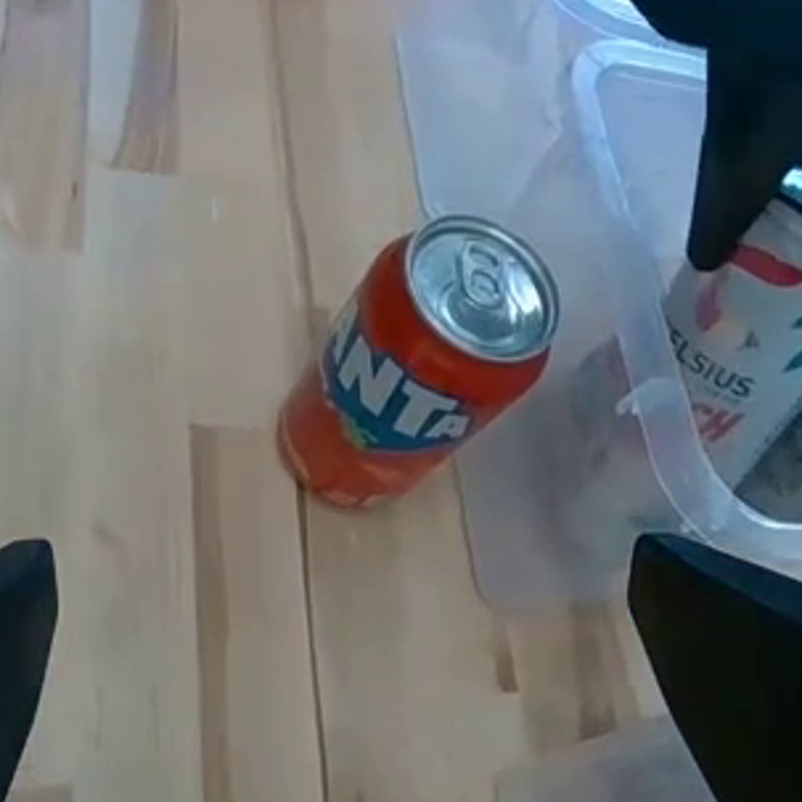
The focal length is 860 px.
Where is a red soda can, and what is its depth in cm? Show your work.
Pixel: (432, 358)
Endpoints: (339, 313), (492, 418)
Apparent span = √((492 − 339)² + (418 − 313)²) = 186 px
Actual span ≈ 6.1 cm
Depth = focal length × actual span ÷ apparent span = 860 × 6.1 ÷ 186 = 28.2 cm
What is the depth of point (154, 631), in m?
0.32
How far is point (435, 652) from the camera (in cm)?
34.4
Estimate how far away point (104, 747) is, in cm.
29.4
